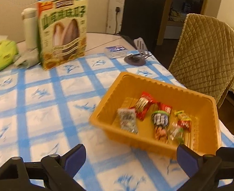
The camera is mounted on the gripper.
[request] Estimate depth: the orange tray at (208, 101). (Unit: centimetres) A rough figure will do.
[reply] 42 cm
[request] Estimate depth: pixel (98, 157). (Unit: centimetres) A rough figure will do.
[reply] 33 cm
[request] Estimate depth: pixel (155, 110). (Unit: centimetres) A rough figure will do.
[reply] 45 cm
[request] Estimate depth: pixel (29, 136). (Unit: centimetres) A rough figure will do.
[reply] 35 cm
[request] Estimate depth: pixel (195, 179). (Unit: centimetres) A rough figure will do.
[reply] 7 cm
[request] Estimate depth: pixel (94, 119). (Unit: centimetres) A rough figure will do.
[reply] 33 cm
